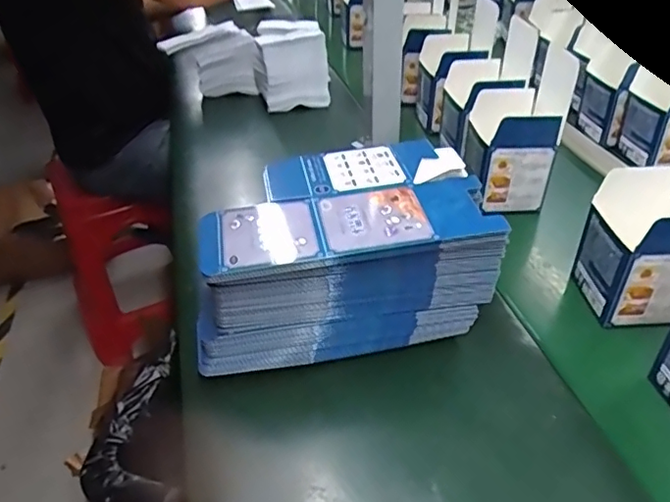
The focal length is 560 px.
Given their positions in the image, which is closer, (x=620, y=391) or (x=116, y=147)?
(x=620, y=391)

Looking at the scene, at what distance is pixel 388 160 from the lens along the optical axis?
0.517 metres

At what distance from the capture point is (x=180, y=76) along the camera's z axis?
0.923 m

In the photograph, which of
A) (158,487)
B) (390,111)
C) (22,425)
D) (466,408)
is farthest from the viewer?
(22,425)

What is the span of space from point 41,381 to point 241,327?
1.097 meters

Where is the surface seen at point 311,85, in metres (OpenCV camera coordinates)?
(-0.036, -0.253, 0.857)

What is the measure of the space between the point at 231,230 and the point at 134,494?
0.375m

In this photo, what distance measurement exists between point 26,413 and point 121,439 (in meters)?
0.762

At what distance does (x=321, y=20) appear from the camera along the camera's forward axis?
1390 millimetres

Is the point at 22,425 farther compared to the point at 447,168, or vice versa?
the point at 22,425

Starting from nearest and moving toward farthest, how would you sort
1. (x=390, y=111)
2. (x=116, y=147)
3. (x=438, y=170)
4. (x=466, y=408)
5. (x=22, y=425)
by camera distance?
(x=466, y=408)
(x=438, y=170)
(x=390, y=111)
(x=116, y=147)
(x=22, y=425)

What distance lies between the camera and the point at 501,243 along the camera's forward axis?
45.2 cm

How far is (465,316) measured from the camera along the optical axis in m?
0.497

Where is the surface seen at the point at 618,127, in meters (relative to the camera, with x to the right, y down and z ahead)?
(0.380, -0.165, 0.752)

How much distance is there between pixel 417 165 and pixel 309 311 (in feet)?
0.543

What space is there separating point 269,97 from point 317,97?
0.074 meters

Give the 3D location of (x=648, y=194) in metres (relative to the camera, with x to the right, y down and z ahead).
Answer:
(0.286, -0.051, 0.511)

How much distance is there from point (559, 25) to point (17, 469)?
140.8cm

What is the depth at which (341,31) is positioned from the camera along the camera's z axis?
114.8 cm

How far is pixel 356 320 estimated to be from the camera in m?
0.478

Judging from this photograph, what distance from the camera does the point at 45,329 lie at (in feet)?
4.768

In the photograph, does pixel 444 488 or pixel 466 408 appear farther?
pixel 466 408

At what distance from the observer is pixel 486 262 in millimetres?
465
